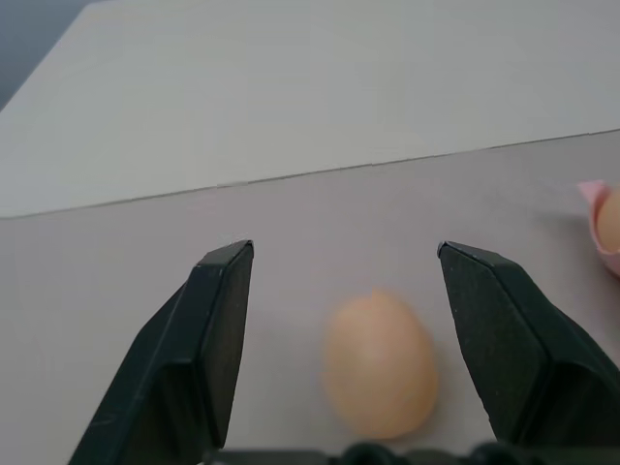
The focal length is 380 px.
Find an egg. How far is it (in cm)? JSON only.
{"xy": [378, 364], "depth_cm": 11.5}
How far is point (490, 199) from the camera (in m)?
0.189
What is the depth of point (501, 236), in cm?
17.4
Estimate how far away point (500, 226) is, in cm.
17.7
